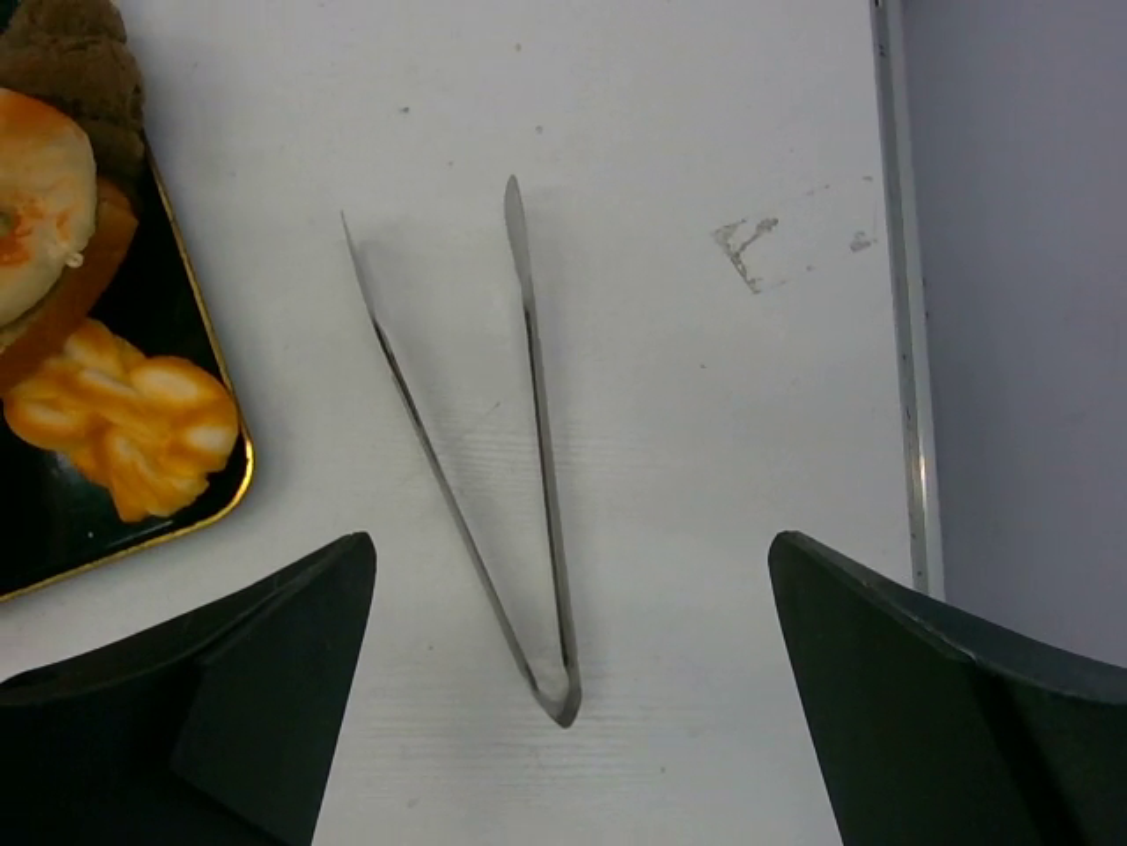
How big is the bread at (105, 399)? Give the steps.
Actual span ≈ 9.0 cm
Endpoints: (51, 356), (207, 480)
Span in pixels = sqrt((207 - 51)^2 + (480 - 356)^2) = 199 px
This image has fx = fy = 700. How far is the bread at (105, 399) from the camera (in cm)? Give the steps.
Depth = focal length * actual span / span in pixels = 700 * 9.0 / 199 = 31.7 cm
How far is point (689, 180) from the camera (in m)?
0.402
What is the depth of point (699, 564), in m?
0.366
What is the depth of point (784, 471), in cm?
38.1
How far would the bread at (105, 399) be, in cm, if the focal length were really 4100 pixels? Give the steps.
Depth = focal length * actual span / span in pixels = 4100 * 9.0 / 199 = 185.4 cm
